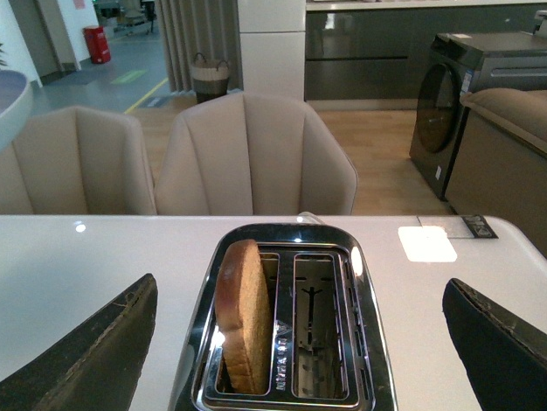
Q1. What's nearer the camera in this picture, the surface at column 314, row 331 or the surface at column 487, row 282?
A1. the surface at column 314, row 331

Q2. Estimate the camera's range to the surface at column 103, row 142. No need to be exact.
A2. roughly 0.82m

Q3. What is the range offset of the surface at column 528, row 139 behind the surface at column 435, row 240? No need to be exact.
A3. roughly 0.70m

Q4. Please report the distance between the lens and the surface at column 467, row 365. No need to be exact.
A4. roughly 0.09m

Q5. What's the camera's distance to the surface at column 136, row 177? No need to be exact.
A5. roughly 0.78m

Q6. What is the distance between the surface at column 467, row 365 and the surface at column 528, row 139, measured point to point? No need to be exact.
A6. roughly 1.60m

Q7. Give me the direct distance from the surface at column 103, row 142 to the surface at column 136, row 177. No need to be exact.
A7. roughly 0.14m

